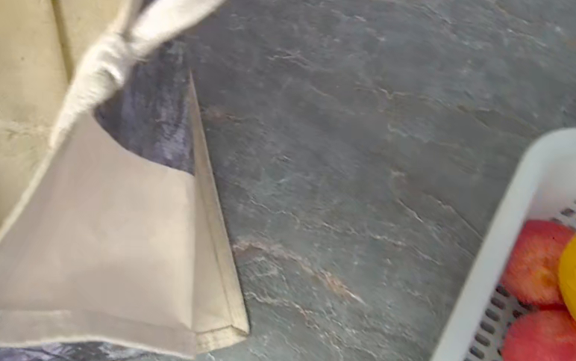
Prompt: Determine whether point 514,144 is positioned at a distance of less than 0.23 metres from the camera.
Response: no

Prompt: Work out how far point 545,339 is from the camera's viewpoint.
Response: Somewhere near 37.2 centimetres.

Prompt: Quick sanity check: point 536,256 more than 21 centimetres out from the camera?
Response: yes

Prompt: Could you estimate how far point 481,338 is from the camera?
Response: It's roughly 42.4 centimetres from the lens.

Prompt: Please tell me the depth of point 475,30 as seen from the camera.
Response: Around 50.4 centimetres.

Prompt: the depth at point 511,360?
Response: Approximately 38.3 centimetres.

